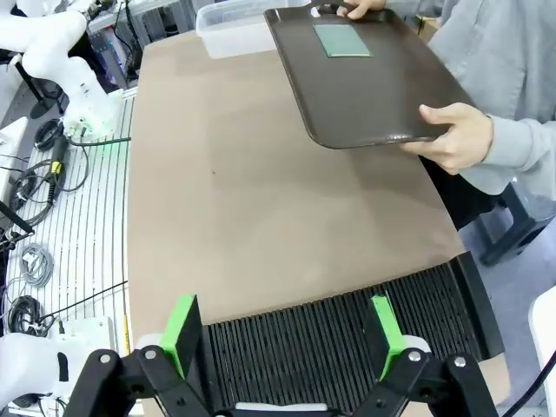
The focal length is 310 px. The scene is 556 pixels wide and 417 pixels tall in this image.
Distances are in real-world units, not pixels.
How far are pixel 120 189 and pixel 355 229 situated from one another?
618mm

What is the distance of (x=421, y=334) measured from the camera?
41.4 cm

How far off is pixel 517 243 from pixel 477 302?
103.4 centimetres

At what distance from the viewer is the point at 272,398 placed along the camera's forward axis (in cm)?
39.2

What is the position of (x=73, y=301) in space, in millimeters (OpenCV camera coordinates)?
(-504, 212, 634)

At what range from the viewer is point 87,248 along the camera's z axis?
2.289 feet

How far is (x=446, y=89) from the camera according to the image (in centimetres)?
42.3

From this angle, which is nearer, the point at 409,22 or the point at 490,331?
the point at 490,331

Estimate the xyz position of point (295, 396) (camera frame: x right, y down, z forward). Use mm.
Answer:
(27, 256, 390)

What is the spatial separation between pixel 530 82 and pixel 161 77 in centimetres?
86.1

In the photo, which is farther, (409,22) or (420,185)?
(409,22)

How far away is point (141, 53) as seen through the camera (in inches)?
79.10

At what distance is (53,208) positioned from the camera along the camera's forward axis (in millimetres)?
769

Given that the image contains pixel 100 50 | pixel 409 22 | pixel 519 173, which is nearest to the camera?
pixel 519 173

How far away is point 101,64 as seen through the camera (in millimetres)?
1924

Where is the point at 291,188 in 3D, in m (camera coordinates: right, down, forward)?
(0.026, -0.050, 0.569)

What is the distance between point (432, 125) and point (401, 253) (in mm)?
219

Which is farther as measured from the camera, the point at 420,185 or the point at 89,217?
the point at 89,217

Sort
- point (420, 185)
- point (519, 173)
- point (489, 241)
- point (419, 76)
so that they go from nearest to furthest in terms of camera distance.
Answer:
point (519, 173), point (419, 76), point (420, 185), point (489, 241)

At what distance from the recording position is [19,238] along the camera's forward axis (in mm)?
694

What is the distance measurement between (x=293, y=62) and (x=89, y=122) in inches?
28.92

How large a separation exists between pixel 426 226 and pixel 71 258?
83.2cm

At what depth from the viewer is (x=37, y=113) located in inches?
87.34
